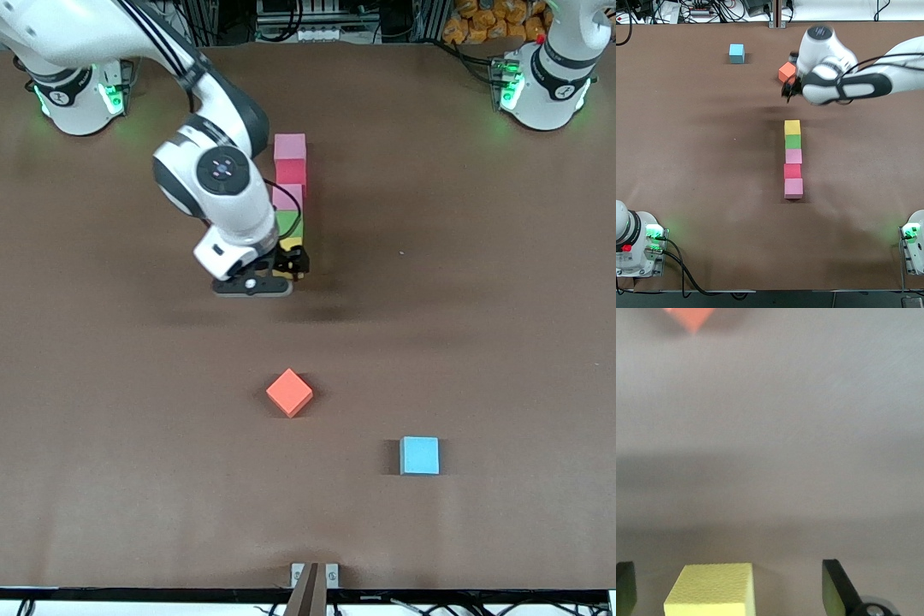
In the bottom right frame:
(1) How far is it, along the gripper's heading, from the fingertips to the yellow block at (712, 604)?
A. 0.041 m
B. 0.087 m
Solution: A
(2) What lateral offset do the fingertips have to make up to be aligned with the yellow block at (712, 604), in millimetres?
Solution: 14 mm left
